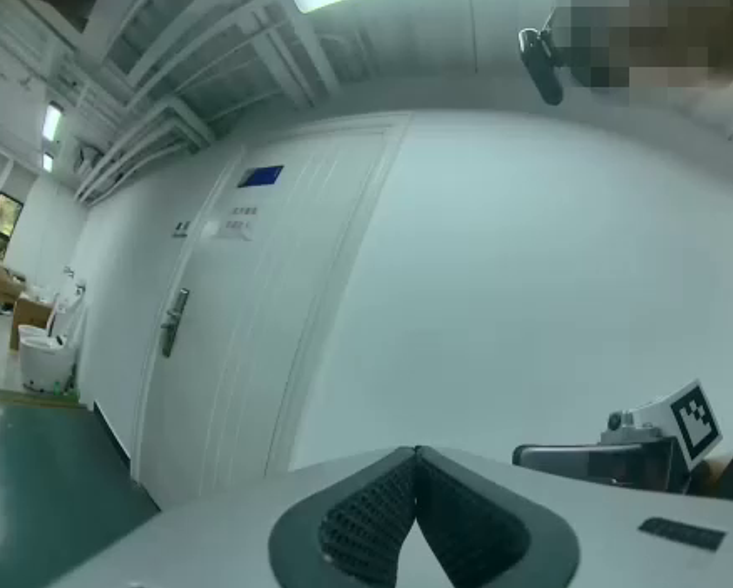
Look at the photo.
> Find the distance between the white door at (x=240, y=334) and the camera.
It's roughly 1003 mm from the lens.
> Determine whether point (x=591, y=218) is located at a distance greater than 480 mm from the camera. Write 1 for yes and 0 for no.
1
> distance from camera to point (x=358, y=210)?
I'd estimate 990 mm.
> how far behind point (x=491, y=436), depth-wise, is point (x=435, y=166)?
Just about 389 mm.
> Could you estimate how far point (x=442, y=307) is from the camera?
I'd estimate 729 mm.
